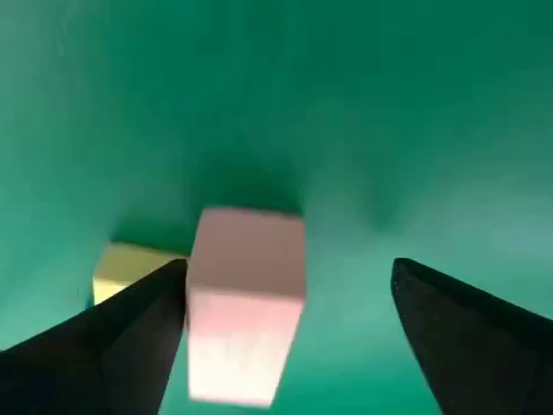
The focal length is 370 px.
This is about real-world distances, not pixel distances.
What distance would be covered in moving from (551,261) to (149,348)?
0.379 feet

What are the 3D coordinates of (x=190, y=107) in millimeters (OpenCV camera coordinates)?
(-20, -23, 84)

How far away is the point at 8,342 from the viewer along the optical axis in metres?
0.160

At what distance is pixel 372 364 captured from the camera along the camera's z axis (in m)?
0.162

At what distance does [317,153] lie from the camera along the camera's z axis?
92 mm

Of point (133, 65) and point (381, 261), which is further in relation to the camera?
point (381, 261)

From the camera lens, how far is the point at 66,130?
8.8cm

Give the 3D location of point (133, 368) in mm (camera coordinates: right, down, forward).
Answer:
(-27, 30, 68)

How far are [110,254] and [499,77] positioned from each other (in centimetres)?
11.1

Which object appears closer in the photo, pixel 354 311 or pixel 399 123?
pixel 399 123

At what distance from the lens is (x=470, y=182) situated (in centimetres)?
9.6

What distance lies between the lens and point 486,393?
0.072 metres

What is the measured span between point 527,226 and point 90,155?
11.9 centimetres

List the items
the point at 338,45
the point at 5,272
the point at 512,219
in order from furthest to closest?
1. the point at 5,272
2. the point at 512,219
3. the point at 338,45

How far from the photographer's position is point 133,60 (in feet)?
0.252

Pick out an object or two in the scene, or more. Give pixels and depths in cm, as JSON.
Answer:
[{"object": "yellow block", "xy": [128, 270], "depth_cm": 11.0}, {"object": "cream block", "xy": [241, 304], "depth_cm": 8.4}]

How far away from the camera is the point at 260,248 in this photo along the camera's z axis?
3.64 inches

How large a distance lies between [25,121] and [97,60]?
0.088 feet
